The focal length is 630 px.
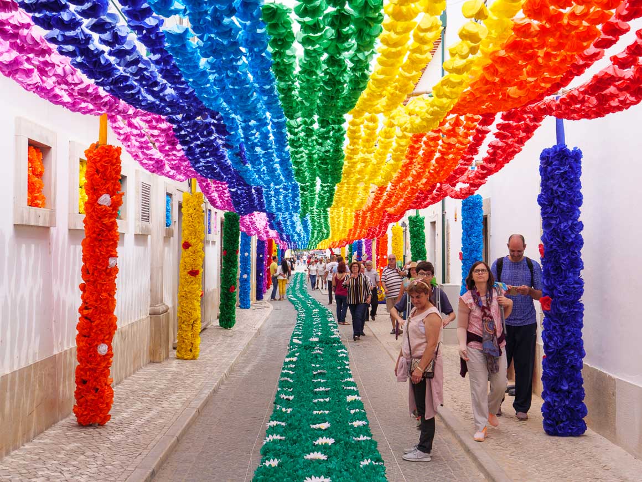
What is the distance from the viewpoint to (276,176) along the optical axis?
9969 millimetres

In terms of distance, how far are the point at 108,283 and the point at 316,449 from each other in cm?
279

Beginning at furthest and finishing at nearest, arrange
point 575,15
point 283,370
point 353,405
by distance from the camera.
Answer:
point 283,370 → point 353,405 → point 575,15

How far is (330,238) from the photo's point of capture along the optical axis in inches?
1566

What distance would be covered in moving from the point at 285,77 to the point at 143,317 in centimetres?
692

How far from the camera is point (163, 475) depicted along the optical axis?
5.41 metres

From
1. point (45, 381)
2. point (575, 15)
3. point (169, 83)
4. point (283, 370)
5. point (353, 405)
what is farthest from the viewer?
point (283, 370)

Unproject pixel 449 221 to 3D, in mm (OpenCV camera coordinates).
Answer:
(3436, -510, 16703)

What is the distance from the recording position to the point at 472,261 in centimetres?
1159

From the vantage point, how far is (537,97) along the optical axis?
5.38 meters

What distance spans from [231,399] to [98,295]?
9.07ft

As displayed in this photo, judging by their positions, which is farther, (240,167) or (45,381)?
(240,167)

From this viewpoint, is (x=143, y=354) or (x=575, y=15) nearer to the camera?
(x=575, y=15)

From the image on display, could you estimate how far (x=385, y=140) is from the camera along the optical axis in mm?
7516

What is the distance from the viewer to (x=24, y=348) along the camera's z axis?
610 centimetres

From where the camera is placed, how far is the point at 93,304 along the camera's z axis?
6.58 m

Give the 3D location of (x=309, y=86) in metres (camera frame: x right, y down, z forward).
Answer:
(-0.10, -1.27, 5.14)

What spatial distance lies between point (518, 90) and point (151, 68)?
2.90m

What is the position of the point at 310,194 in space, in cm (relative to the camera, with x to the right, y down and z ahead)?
(-23, -99, 1320)

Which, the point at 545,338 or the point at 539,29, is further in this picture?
the point at 545,338

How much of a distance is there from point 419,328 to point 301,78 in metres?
2.55

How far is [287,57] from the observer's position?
477 centimetres

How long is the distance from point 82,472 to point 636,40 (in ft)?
17.6
